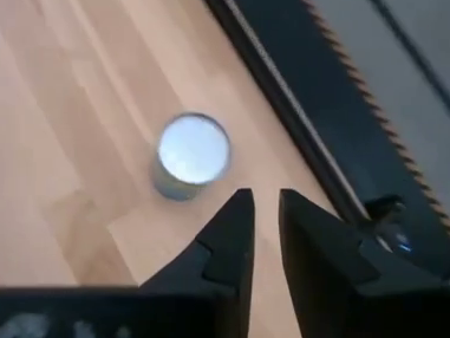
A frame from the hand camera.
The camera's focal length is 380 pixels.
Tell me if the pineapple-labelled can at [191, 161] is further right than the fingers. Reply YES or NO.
NO.
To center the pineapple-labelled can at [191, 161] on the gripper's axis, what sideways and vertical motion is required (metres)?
Left: 0.048 m, then down: 0.078 m.
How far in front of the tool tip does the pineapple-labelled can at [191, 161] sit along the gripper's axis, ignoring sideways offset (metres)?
0.226 m.
